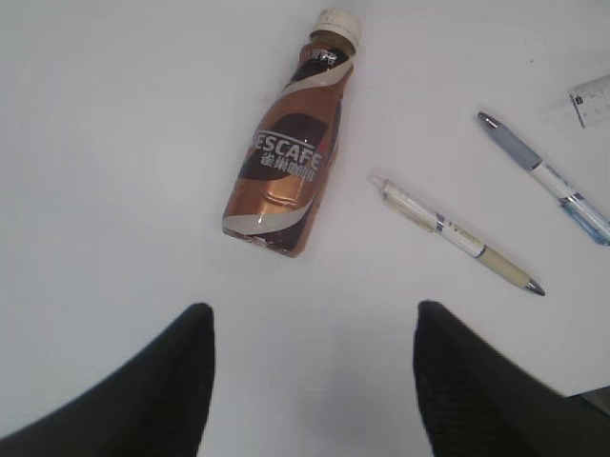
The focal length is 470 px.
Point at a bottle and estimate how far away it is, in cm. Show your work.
Pixel: (274, 202)
Endpoints: (265, 115), (337, 141)
Apparent size = √((337 - 265)² + (141 - 115)²) = 77 px
Real size ≈ 5.0 cm
Depth = focal length · real size / apparent size = 470 · 5.0 / 77 = 30.5 cm
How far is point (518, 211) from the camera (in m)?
0.351
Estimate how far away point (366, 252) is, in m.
0.347
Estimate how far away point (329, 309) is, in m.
0.345
